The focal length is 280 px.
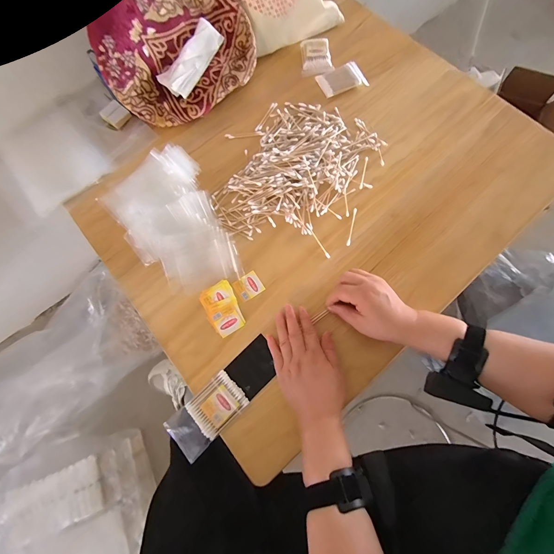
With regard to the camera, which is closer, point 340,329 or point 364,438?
point 340,329

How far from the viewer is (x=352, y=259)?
47.2cm

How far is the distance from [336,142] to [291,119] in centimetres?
10.6

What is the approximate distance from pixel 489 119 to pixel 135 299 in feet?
2.399

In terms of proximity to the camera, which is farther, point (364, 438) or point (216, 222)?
point (364, 438)

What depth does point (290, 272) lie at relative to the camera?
0.481 m

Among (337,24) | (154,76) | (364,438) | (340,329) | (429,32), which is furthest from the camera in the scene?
(429,32)

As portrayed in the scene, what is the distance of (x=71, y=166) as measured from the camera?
0.534 meters

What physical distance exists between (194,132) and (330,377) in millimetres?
505

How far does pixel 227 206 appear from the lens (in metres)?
0.508

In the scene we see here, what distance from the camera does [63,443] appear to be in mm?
859

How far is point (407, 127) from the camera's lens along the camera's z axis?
52.3 centimetres

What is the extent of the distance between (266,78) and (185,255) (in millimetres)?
403

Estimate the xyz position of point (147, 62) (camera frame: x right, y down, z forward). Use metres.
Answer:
(-0.231, -0.385, 0.494)

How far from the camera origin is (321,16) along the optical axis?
0.560 metres

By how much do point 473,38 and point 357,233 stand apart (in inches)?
44.09

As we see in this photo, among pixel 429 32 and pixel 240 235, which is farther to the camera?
pixel 429 32

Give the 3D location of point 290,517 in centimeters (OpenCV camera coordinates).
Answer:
(2.0, 35.6, 44.5)

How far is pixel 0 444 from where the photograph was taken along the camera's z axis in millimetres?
704

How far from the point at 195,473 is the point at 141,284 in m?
0.298

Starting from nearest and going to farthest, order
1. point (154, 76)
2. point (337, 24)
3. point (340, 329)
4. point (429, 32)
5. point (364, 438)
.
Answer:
point (340, 329)
point (154, 76)
point (337, 24)
point (364, 438)
point (429, 32)

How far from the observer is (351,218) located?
0.486m

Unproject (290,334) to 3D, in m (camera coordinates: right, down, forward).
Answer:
(0.021, 0.084, 0.432)
